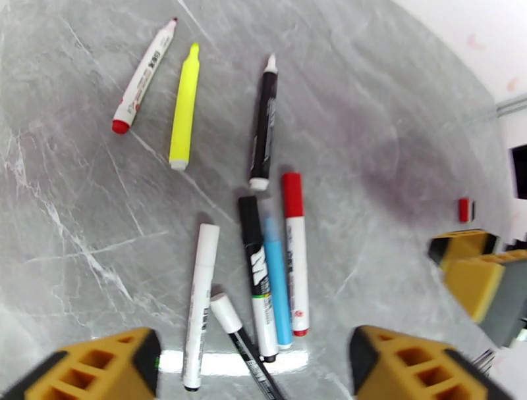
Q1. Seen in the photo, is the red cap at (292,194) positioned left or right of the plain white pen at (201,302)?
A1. right

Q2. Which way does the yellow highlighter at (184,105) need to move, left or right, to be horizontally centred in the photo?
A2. right

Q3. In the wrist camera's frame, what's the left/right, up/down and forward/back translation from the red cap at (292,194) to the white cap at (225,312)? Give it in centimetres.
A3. 5cm to the left, 9cm down and 3cm back

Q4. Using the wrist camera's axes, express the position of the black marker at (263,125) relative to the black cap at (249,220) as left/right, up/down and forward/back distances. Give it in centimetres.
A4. 1cm to the right, 8cm up and 1cm forward

